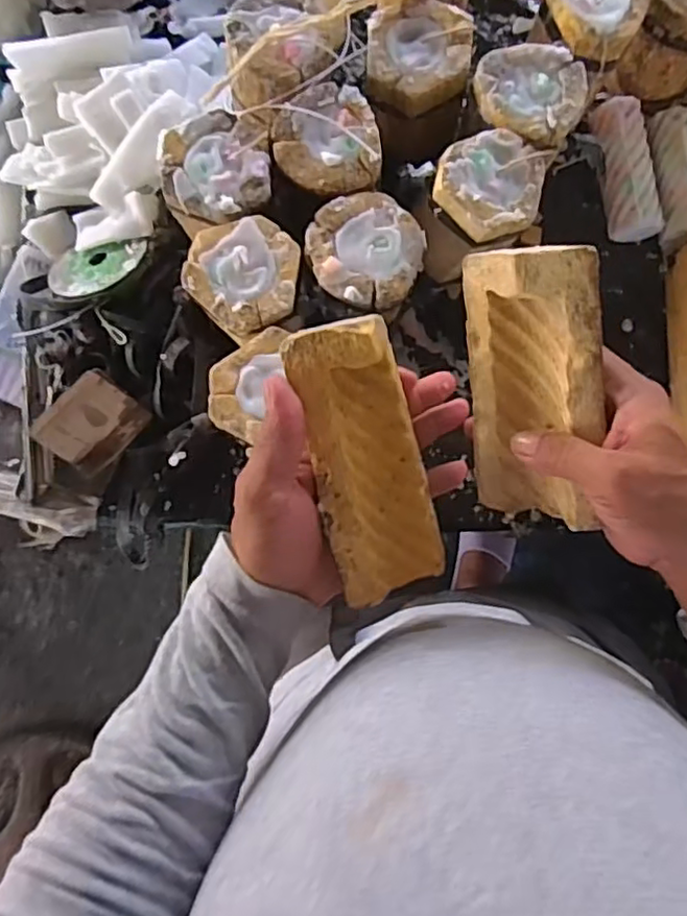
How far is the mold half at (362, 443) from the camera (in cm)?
36.9
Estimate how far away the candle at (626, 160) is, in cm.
67.4
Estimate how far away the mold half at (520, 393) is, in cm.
37.7
